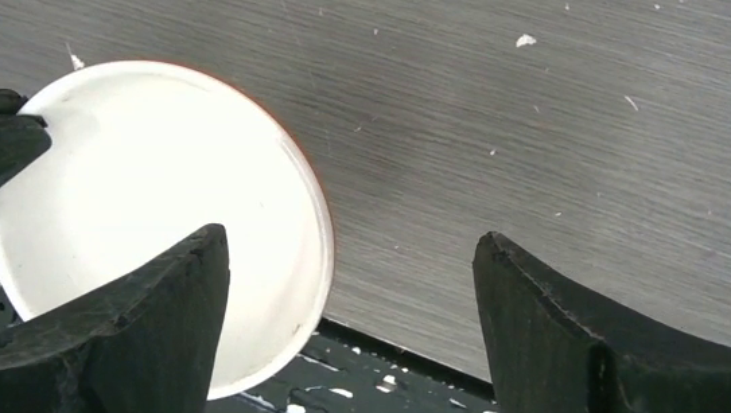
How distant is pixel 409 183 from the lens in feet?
1.10

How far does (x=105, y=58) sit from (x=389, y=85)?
0.605 feet

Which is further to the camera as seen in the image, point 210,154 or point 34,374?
point 210,154

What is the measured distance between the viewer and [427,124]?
0.33m

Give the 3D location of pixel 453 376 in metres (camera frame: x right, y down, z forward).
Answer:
(0.052, 0.100, 0.351)

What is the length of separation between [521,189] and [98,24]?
28.0 centimetres

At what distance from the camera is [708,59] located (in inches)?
11.60

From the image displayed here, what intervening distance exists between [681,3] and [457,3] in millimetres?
115

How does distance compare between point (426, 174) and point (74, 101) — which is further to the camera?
point (426, 174)

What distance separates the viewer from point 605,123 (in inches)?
12.19

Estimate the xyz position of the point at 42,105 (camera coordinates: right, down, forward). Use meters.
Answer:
(-0.100, -0.031, 0.177)

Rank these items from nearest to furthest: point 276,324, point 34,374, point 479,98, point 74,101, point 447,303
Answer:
point 34,374
point 74,101
point 276,324
point 479,98
point 447,303

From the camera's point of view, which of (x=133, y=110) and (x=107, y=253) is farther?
(x=107, y=253)

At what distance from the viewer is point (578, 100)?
1.019 feet

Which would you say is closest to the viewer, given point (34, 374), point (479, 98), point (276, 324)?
point (34, 374)

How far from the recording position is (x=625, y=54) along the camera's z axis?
0.30m

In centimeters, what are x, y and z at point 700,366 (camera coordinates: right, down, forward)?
(3.6, 1.7, 6.3)

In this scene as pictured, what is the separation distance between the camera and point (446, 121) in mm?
327

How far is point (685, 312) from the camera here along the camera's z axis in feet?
1.04

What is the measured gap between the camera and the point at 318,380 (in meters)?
0.37

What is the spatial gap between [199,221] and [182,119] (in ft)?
0.14

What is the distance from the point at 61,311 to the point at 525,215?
0.890 feet
